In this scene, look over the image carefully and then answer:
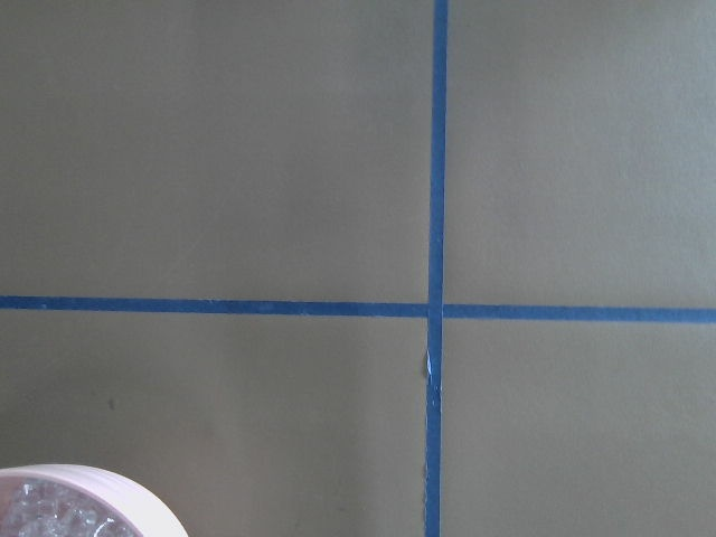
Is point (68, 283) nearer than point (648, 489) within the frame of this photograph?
No

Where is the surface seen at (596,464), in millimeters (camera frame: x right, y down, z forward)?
(163, 136, 352)

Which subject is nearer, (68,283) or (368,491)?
(368,491)

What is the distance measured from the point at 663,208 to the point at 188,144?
34.7 centimetres

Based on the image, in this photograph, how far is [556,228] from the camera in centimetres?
36.5

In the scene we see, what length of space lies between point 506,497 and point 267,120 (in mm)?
319

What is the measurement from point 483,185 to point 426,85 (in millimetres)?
85

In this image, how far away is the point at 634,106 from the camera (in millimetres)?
367

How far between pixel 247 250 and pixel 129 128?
13.3 cm

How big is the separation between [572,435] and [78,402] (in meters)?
0.35

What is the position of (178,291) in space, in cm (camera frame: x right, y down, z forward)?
(-13.3, 1.8, 38.2)

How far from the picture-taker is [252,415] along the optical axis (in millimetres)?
371

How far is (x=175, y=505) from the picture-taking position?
0.37 metres

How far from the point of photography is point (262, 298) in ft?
1.24

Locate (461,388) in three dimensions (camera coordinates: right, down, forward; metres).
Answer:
(0.072, 0.086, 0.362)

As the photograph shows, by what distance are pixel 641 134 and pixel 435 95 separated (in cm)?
14.8

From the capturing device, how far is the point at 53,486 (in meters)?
0.33

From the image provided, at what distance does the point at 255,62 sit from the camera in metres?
0.39

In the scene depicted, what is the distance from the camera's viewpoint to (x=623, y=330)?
0.36 metres

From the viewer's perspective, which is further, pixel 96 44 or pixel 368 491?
pixel 96 44

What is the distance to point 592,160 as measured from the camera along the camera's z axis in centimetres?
36.7
